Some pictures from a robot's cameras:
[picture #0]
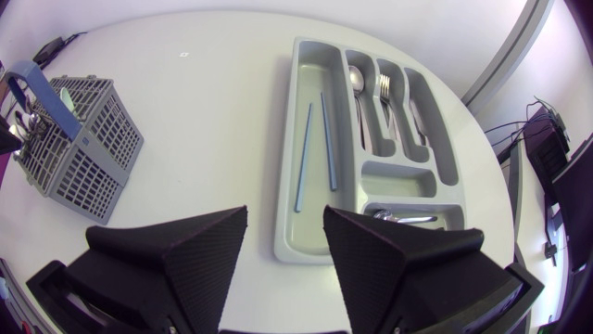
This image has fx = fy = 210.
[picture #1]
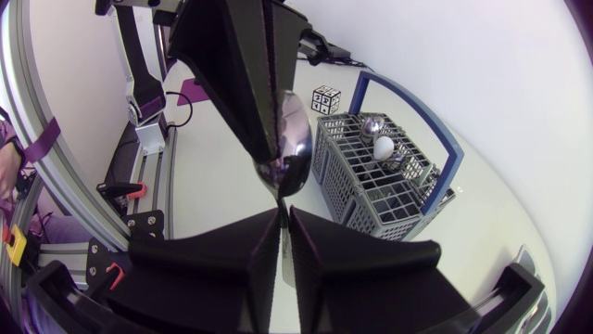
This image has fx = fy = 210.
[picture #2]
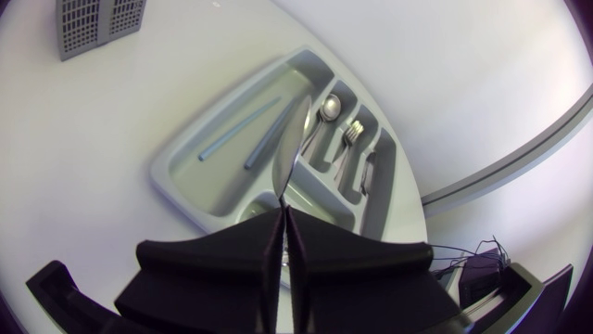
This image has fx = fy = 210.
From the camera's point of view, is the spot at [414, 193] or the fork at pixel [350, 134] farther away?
The spot at [414, 193].

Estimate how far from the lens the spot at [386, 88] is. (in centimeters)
Around 61.1 centimeters.

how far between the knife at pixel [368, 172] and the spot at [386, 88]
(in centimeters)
Around 37.3 centimeters.

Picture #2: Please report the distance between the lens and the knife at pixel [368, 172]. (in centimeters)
Around 39.1 centimeters.

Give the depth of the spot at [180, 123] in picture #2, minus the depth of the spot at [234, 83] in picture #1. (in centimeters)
13.2 centimeters.

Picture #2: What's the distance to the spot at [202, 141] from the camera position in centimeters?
Around 22.0 centimeters.

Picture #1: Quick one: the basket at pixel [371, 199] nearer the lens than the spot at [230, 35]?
No.

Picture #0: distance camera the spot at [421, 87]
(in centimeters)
Around 36.2 centimeters.

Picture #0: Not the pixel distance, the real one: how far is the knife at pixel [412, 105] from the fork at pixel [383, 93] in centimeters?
Around 8.1 centimeters.

